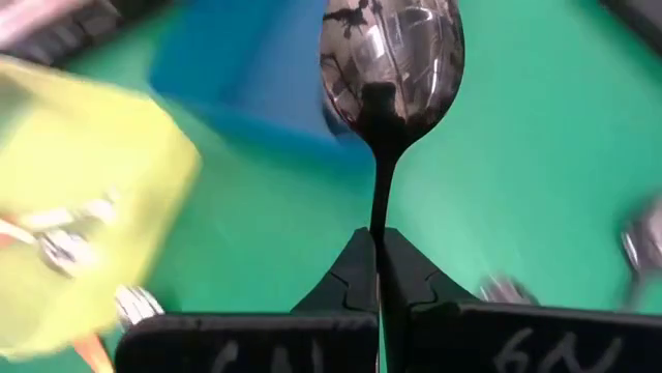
Could you tell me how far apart the point at (549, 198) and the dark spoon at pixel (391, 62) really are? Tell me briefly.
Around 7.9 inches.
How far is the point at (101, 45) from where the picture was taken? Tell me briefly.
Around 14.7 inches.
The dark spoon at pixel (391, 62) — depth? Answer in a sentence.
The camera is 3.5 inches from the dark spoon at pixel (391, 62).
Determine the distance from the point at (54, 104) to the point at (326, 187). Tell me briefly.
11.4 inches
